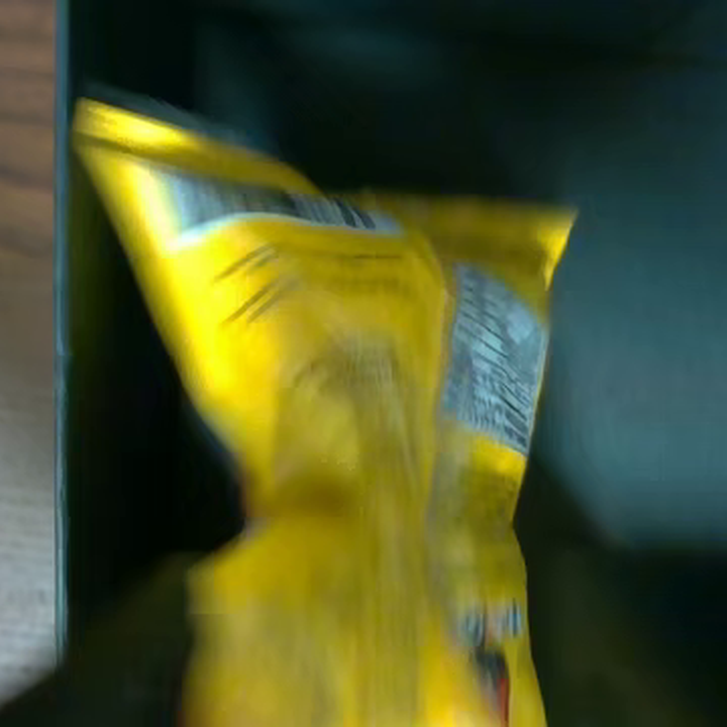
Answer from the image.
With a tolerance of 2 cm, is the gripper pointed at the yellow snack packet at x=346, y=305? Reply YES or NO.
Answer: NO
How far forward must the end effector still travel before its fingertips draw even with the yellow snack packet at x=346, y=305? Roughly is fine.
Answer: ~4 cm
